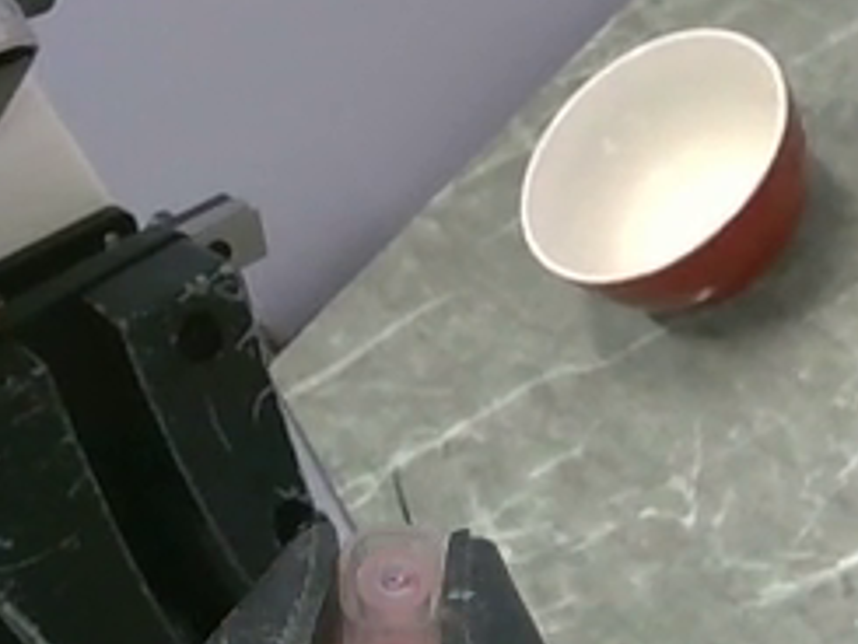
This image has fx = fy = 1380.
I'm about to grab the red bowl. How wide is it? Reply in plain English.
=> Looks like 11.6 cm.
